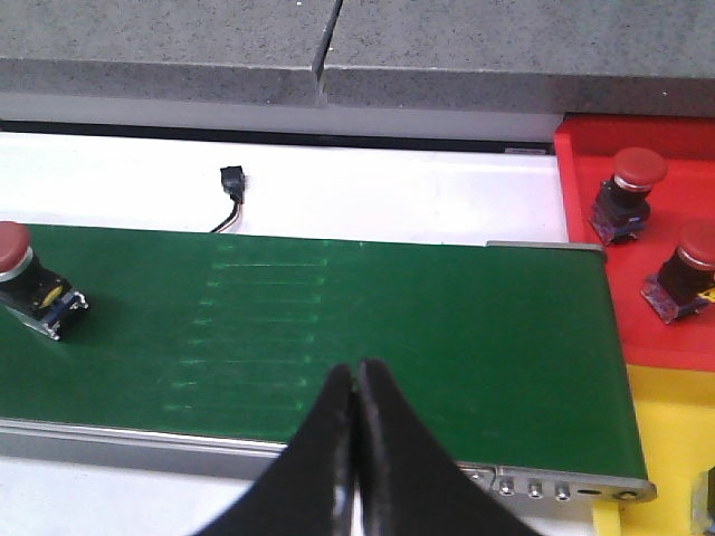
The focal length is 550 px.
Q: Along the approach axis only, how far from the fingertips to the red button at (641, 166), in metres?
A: 0.301 m in the pointing direction.
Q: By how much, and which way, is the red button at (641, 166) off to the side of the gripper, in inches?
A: It comes to 8.0 in right.
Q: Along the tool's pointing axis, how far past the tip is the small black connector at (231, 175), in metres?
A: Still 0.413 m.
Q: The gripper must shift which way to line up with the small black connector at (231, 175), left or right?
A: Left, judging by the image.
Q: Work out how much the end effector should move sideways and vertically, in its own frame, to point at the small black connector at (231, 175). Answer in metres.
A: Shift 0.121 m left and 0.041 m down.
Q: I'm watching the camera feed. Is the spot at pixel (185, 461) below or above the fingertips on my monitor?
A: The spot at pixel (185, 461) appears below the fingertips in the picture.
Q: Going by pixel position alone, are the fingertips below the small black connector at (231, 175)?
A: Yes.
